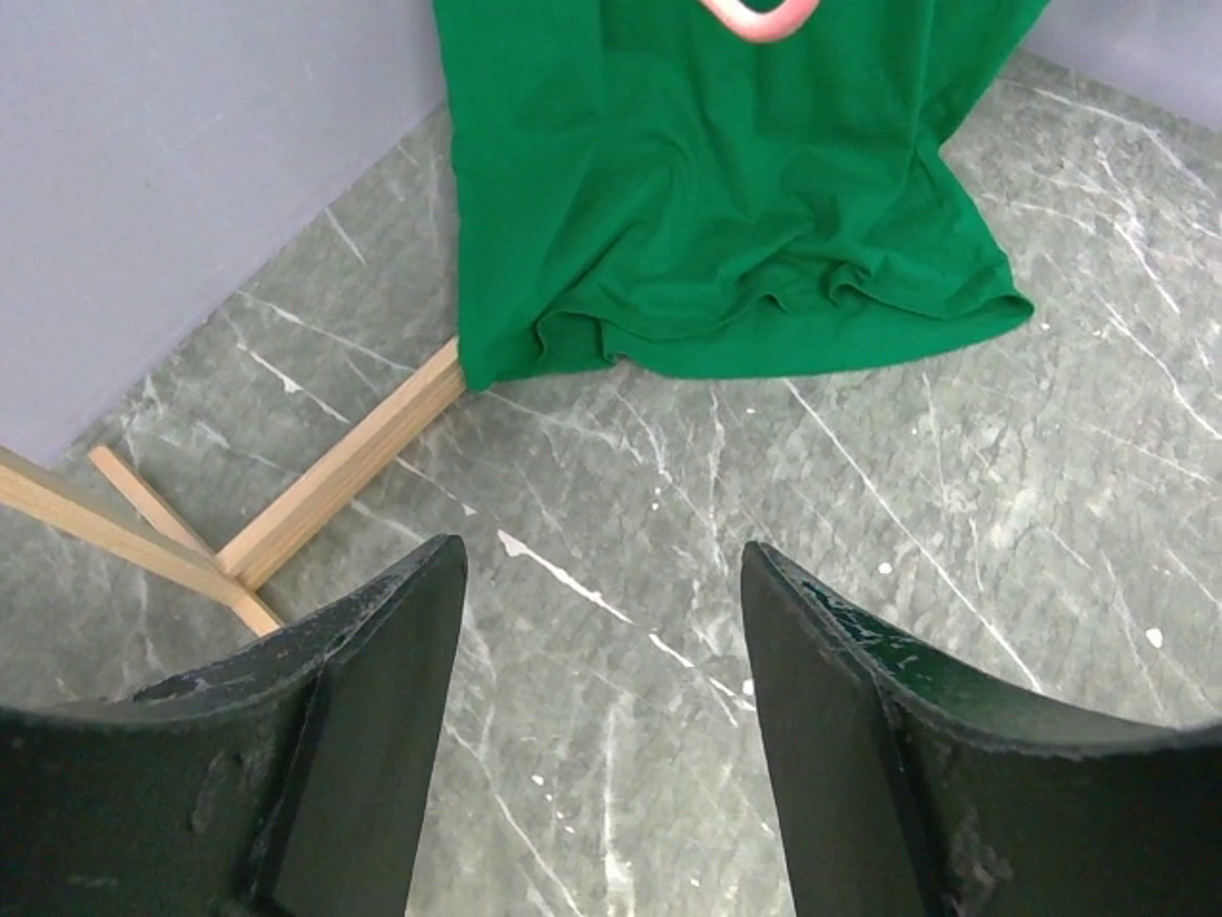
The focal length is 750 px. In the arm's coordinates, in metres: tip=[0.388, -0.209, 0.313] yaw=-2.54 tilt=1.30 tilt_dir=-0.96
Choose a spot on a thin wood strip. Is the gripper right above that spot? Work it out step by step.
Thin wood strip: at (294, 516)
Going straight down, the gripper lands at: (625, 717)
Gap right in the picture ~ -0.193 m
Gap up in the picture ~ 0.106 m
Picture right, in the arm's axes = (cos(yaw), sin(yaw)) = (cos(-2.54), sin(-2.54)) = (-0.824, -0.566)
Picture up, in the arm's axes = (-sin(yaw), cos(yaw)) = (0.566, -0.824)
Move = gap right * picture right + gap up * picture up = -0.193 * (-0.824, -0.566) + 0.106 * (0.566, -0.824) = (0.219, 0.022) m
Goal = tip + move = (0.388, -0.209) + (0.219, 0.022) = (0.607, -0.187) m
Length of the move = sqrt(0.219**2 + 0.022**2) = 0.220 m
Lined up (within 0.02 m)? 0.220 >= 0.02, so no
